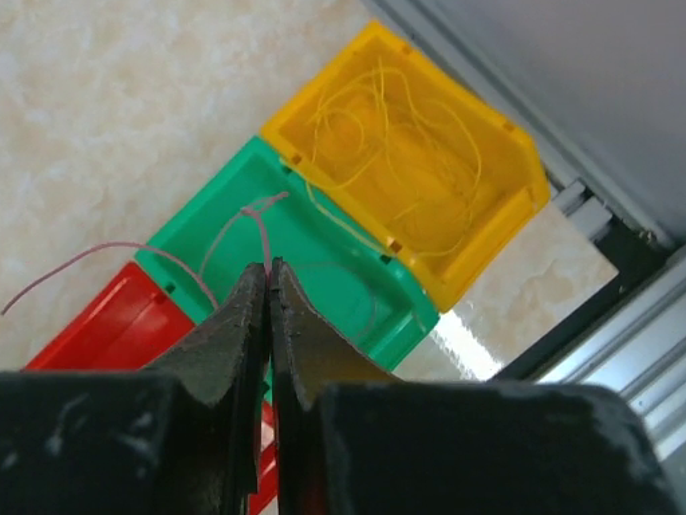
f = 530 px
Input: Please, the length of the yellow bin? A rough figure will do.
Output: Roughly 18 cm.
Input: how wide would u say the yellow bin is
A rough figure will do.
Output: 12 cm
